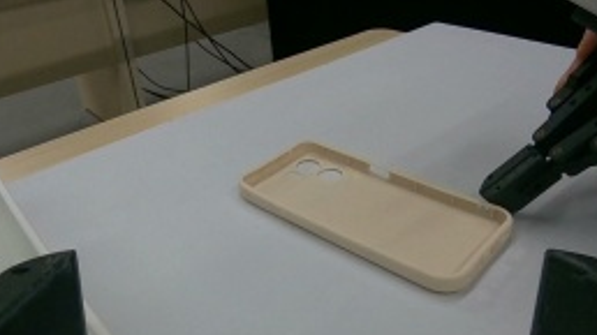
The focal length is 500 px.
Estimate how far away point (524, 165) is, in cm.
29.9
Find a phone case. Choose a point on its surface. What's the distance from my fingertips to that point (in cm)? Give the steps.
Where the fingertips would meet: at (310, 269), depth ≈ 11.4 cm
Phone case: at (429, 232), depth ≈ 31.1 cm
Forward = object depth - fingertip depth = 31.1 - 11.4 = 19.7 cm
Right of the fingertips ≈ 9.1 cm
Down from the fingertips ≈ -1.0 cm
Distance = sqrt(forward^2 + right^2 + down^2) = sqrt(19.7^2 + 9.1^2 + (-1.0)^2) = 21.7 cm
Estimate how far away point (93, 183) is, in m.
0.38
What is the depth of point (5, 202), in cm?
19.4
